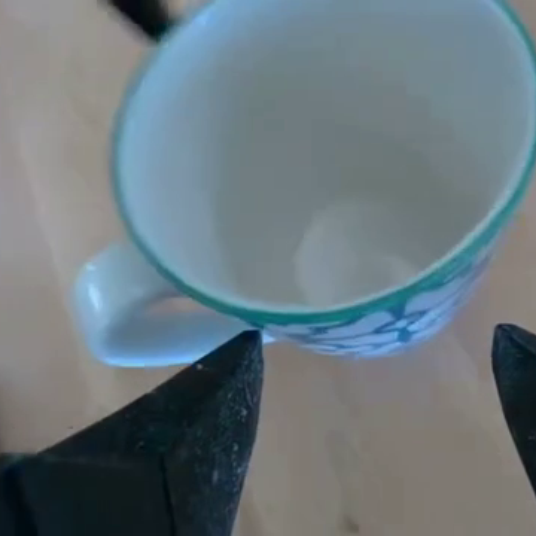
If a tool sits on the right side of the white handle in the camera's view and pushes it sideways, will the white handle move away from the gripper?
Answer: yes
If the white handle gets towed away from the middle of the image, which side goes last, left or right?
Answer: right
